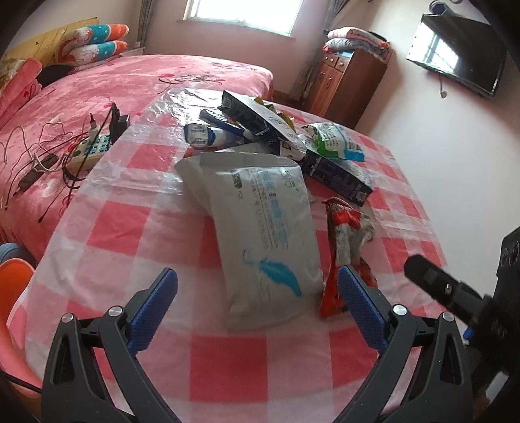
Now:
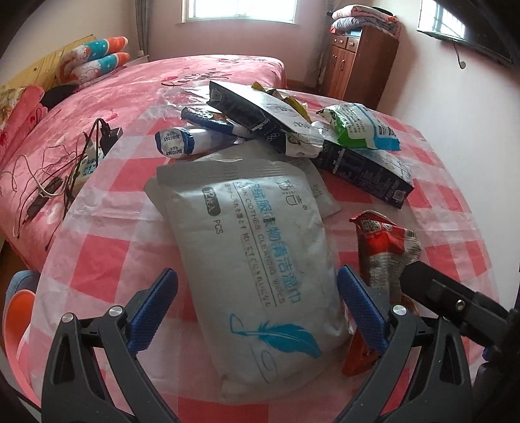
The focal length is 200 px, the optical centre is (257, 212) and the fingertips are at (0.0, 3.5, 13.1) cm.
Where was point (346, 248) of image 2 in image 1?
[319, 228]
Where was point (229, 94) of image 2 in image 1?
[238, 104]
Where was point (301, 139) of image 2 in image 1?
[292, 146]
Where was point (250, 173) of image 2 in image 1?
[262, 163]
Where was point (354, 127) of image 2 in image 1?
[330, 142]
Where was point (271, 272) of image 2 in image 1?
[271, 227]
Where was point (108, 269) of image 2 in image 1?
[129, 228]
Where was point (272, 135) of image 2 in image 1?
[270, 140]
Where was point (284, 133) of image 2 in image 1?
[279, 140]
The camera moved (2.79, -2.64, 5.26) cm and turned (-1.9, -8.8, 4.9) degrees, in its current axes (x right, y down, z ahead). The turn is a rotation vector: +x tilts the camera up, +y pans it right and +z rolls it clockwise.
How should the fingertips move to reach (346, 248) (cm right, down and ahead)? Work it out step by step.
Match in image 1: (319, 228)
Lens distortion: too large to triangulate
Depth ≈ 15.2 cm
Right of the camera ≈ 7.5 cm
Down from the camera ≈ 3.0 cm
Offset = (right, down, depth) - fingertips = (7.5, 3.0, 15.2) - (0.0, 3.5, 13.1) = (7.5, -0.5, 2.1) cm
Is that point where the fingertips would close? no
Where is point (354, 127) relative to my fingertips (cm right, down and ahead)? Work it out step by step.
Match in image 1: (330, 142)
Lens distortion: too large to triangulate
Depth ≈ 15.8 cm
Right of the camera ≈ 9.1 cm
Down from the camera ≈ -7.9 cm
Offset = (right, down, depth) - fingertips = (9.1, -7.9, 15.8) - (0.0, 3.5, 13.1) = (9.1, -11.4, 2.7) cm
Is that point where the fingertips would close? no
